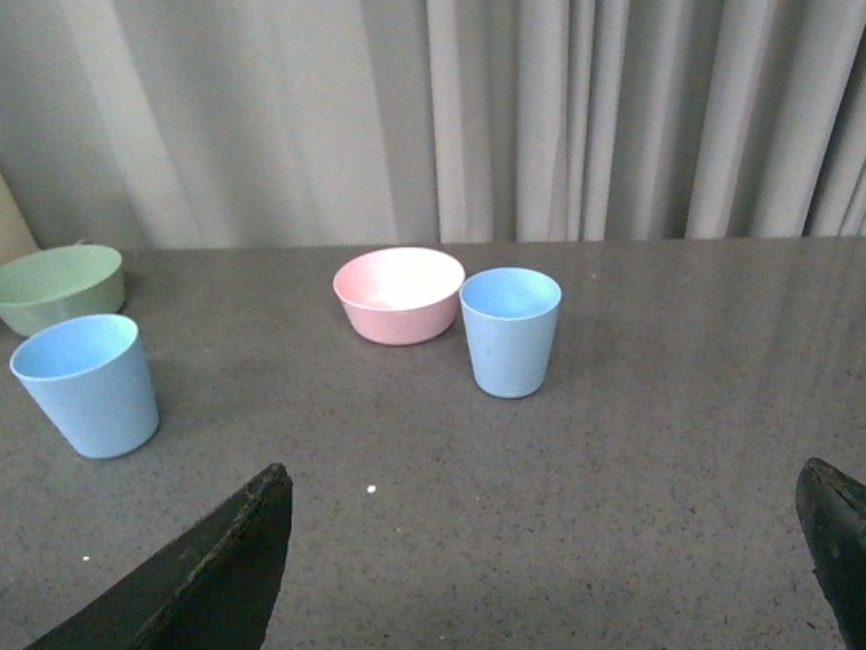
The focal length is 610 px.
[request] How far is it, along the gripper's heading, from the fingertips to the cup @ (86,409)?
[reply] 9.7 inches
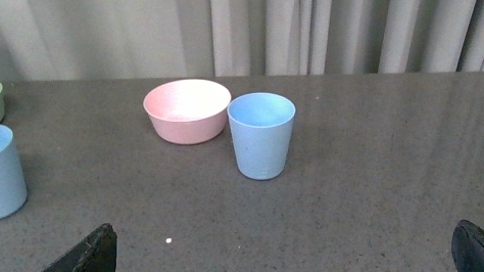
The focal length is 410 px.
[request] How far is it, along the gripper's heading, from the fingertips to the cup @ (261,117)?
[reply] 14.7 inches
